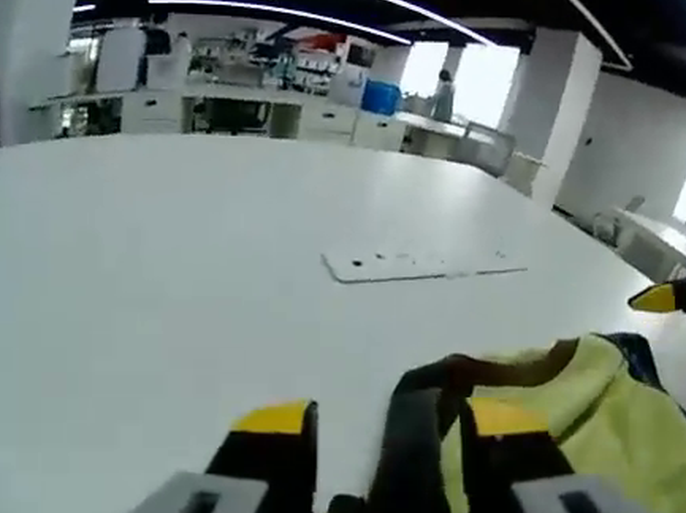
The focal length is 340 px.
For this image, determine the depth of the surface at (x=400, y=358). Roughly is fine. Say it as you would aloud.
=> Nine inches
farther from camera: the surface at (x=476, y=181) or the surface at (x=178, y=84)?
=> The surface at (x=178, y=84)
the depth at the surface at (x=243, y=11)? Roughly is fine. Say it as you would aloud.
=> Two hundred four inches
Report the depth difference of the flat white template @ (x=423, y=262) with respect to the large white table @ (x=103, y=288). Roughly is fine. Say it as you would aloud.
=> Six inches
